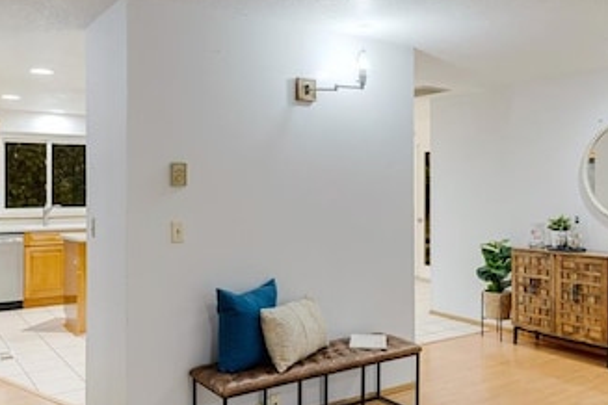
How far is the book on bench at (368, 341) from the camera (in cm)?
360.7
